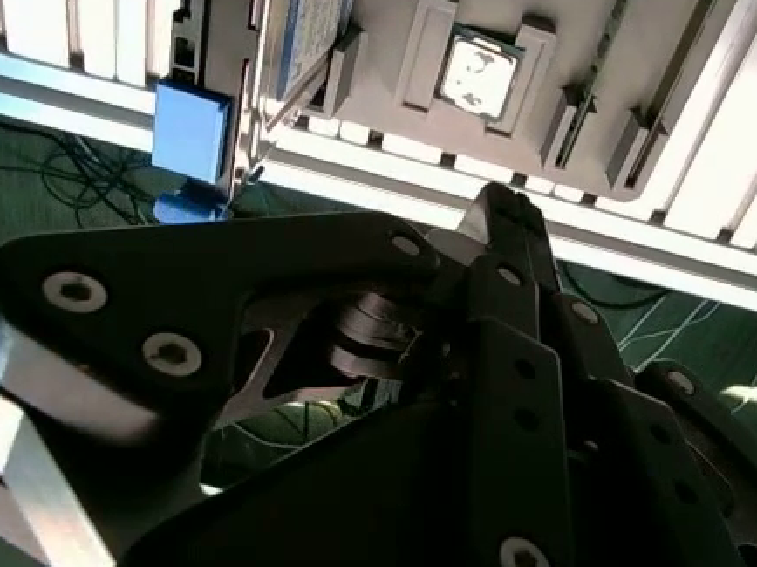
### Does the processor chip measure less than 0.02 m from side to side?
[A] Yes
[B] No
[B] No

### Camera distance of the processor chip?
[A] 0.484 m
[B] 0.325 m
[B] 0.325 m

